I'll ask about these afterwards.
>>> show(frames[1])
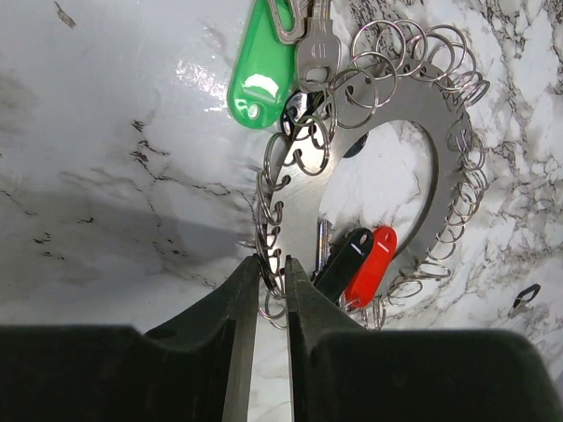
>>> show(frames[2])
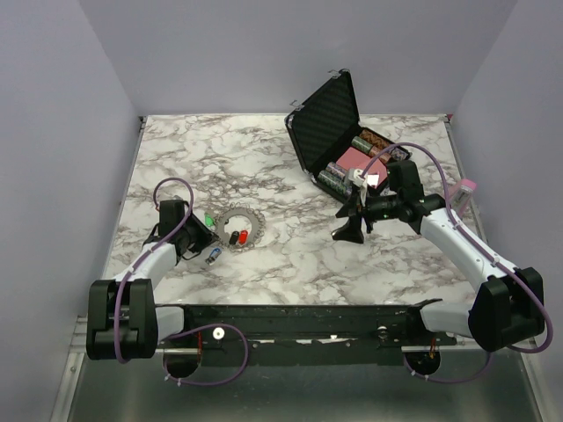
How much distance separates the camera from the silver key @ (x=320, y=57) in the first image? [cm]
13.8
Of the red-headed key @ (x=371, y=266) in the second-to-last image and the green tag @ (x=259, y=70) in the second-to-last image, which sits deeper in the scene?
red-headed key
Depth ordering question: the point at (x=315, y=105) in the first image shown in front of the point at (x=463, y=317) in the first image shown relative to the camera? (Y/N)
Y
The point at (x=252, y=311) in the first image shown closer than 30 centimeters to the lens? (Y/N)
Y
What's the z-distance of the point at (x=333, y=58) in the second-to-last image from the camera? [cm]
14.3
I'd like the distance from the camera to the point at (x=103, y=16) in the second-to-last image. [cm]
10.2
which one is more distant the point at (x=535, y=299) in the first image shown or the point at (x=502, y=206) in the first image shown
point at (x=535, y=299) in the first image shown
